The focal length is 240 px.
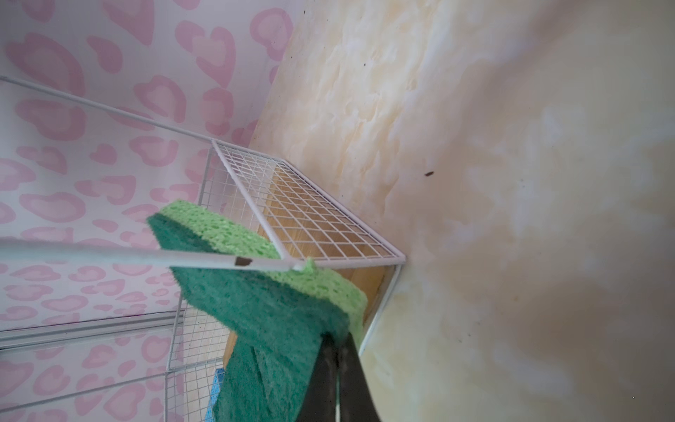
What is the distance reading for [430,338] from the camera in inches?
5.13

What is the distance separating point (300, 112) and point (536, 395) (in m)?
0.278

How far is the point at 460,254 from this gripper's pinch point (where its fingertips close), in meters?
0.077

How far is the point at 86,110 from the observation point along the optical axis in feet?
1.059

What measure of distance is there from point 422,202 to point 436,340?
0.072 meters

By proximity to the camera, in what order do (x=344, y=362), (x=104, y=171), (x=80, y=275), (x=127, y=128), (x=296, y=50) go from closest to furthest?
(x=344, y=362) < (x=296, y=50) < (x=127, y=128) < (x=104, y=171) < (x=80, y=275)

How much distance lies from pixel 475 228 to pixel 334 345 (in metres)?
0.086

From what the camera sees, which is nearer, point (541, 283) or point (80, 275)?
point (541, 283)

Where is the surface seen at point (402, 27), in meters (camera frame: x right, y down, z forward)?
(0.047, -0.123, 0.168)

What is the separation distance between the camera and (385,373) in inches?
5.89

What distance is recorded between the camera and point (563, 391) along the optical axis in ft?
0.293

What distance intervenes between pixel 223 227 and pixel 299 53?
255mm

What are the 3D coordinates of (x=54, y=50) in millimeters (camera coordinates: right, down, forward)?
(-328, -176, 275)

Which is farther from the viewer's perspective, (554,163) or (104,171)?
(104,171)

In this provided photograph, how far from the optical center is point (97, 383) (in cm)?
57.8

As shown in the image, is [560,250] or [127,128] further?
[127,128]

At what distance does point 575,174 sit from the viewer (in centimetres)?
9.3

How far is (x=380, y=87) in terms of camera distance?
7.04 inches

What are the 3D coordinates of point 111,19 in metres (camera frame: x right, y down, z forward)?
(-0.260, -0.210, 0.274)

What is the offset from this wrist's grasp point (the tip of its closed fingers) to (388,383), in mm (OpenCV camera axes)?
(34, 50, 53)

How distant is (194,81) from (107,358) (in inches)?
28.09

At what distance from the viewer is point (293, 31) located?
311mm

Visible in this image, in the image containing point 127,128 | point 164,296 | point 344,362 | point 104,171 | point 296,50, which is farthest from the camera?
point 164,296

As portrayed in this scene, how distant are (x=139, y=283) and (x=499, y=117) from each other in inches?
30.37

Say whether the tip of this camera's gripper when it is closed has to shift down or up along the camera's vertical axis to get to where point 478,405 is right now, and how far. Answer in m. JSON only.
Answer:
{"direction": "down", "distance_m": 0.034}

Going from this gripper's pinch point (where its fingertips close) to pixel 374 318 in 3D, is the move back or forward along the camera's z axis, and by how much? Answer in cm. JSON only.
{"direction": "forward", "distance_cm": 6.2}

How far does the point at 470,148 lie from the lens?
0.124m
